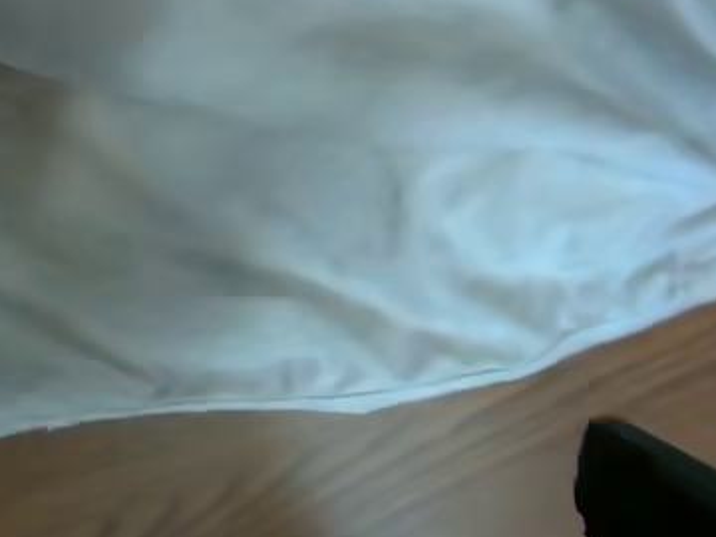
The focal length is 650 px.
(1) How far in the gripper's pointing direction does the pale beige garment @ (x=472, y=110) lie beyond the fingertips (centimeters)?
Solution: 16.7 centimeters.
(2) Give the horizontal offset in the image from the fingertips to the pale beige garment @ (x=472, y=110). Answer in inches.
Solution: Approximately 3.0 inches to the right.
